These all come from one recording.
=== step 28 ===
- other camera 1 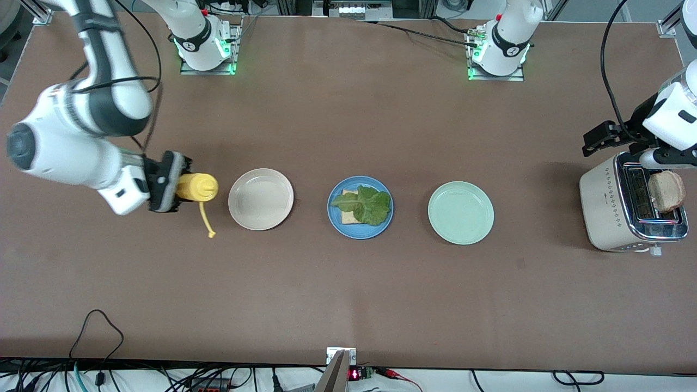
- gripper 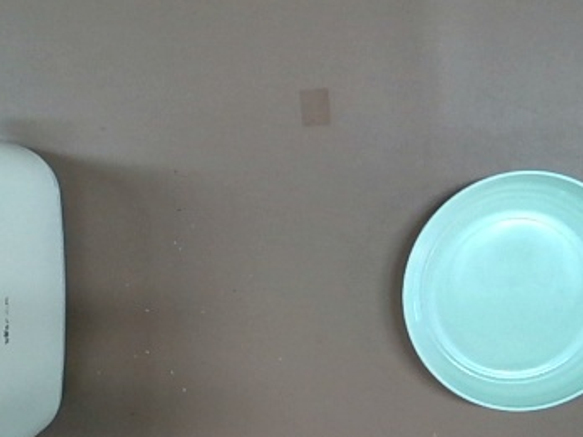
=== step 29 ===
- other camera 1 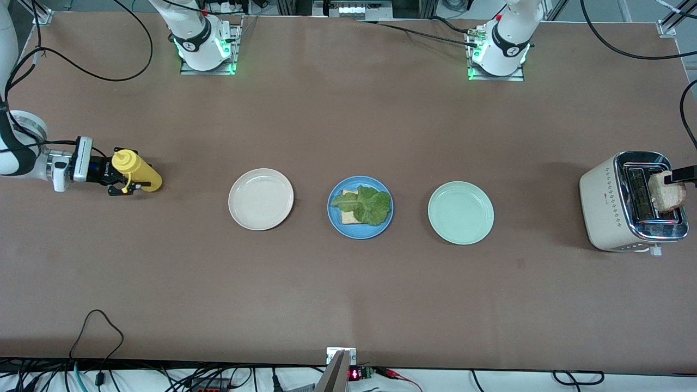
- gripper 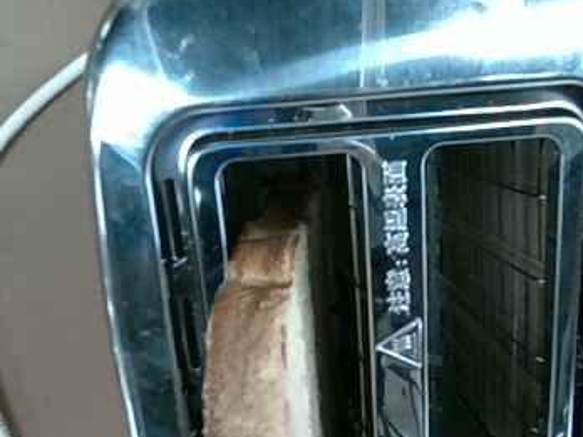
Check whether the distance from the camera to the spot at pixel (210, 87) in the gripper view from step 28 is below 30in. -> yes
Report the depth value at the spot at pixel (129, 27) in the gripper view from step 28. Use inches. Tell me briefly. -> 21.7in.
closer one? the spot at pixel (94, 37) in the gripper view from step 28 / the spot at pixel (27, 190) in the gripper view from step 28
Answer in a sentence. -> The spot at pixel (27, 190) in the gripper view from step 28 sits closer.
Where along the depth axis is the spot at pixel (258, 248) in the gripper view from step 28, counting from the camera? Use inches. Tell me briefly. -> Around 21.7in.
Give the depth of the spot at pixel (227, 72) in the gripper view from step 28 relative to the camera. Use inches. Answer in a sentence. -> The spot at pixel (227, 72) in the gripper view from step 28 sits about 21.7in away.
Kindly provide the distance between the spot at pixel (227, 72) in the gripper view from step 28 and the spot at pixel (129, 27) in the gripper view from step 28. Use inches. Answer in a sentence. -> My estimate is 3.4in.
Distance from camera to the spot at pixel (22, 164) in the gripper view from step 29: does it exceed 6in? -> yes
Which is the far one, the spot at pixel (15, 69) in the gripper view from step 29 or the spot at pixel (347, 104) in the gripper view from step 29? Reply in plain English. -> the spot at pixel (15, 69) in the gripper view from step 29
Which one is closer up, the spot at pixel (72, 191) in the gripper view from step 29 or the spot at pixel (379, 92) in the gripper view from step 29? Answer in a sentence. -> It looks like the spot at pixel (379, 92) in the gripper view from step 29 is nearer.
